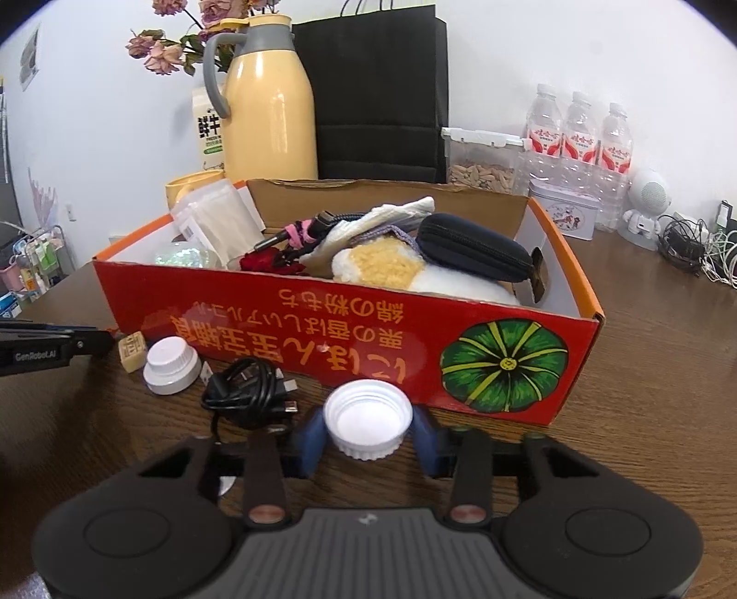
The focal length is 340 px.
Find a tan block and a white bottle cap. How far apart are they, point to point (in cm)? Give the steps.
Tan block: at (132, 350), depth: about 20.3 cm
White bottle cap: at (367, 422), depth: about 14.2 cm
Difference in the image plane: about 17.1 cm
Depth difference = 20.3 - 14.2 = 6.1 cm
Straight-line distance = sqrt(difference in the image plane^2 + depth difference^2) = sqrt(17.1^2 + 6.1^2) = 18.2 cm
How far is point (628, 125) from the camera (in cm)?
35.8
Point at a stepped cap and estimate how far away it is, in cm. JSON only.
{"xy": [168, 364], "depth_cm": 18.3}
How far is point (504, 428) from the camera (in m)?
0.166
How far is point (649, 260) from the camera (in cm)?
38.2
